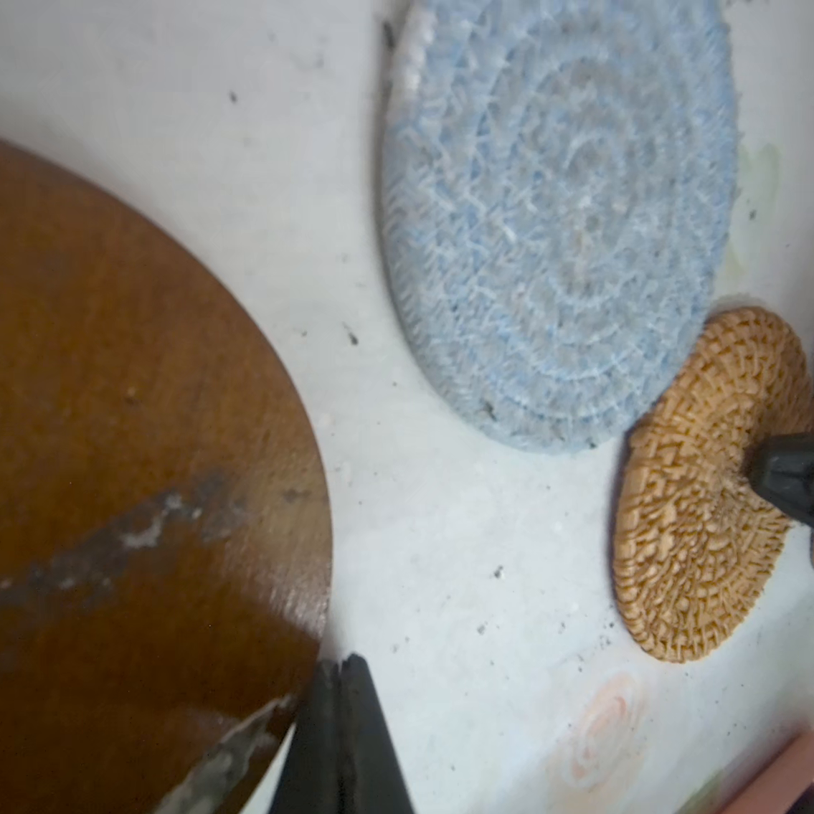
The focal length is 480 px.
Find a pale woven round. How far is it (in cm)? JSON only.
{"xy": [700, 533], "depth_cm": 14.6}
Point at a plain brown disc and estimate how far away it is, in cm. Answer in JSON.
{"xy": [2, 506], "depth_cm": 5.8}
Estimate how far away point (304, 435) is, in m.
0.077
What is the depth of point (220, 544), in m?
0.072
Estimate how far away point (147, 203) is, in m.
0.069
